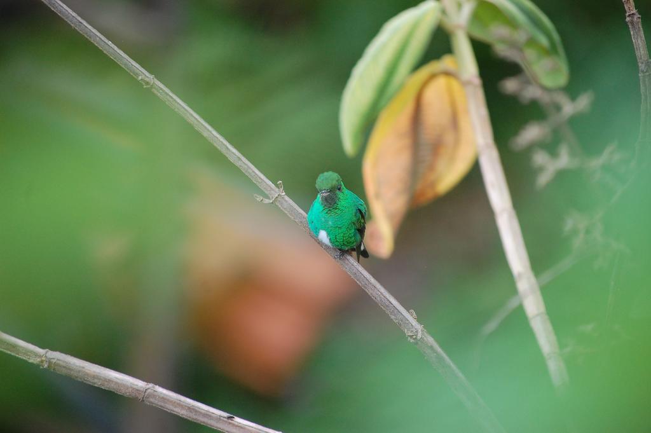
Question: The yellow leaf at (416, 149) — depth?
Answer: 68.8 centimetres, roughly.

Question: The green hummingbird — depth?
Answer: 57.9 centimetres, roughly.

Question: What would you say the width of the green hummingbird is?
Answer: I'd estimate 3.6 centimetres.

